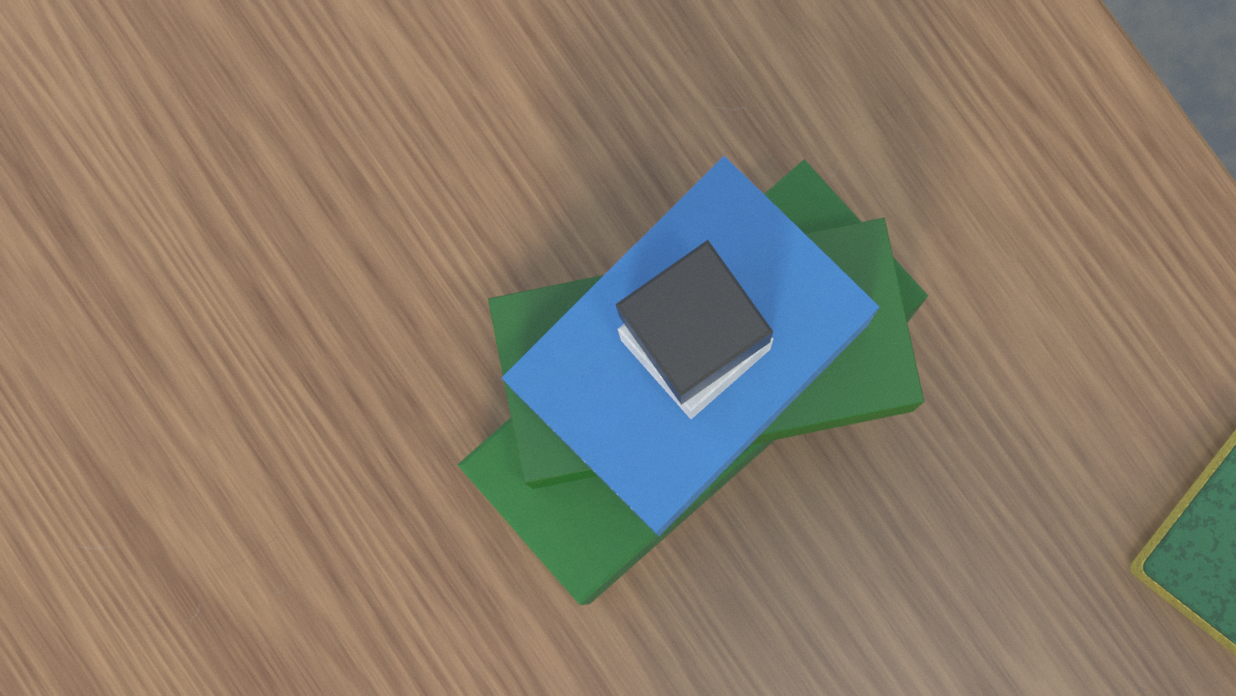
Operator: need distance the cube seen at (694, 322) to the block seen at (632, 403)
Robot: approx 6.4 centimeters
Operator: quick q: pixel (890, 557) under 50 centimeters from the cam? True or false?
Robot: false
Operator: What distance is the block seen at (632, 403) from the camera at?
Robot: Roughly 67.1 centimeters.
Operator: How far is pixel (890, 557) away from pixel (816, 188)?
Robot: The distance is about 14.2 centimeters.
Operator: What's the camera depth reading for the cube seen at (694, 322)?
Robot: Estimated at 61.4 centimeters.
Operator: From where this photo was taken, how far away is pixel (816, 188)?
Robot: Around 76.6 centimeters.
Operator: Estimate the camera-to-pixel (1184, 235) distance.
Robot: 83.7 centimeters.
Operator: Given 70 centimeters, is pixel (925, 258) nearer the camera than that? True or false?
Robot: false
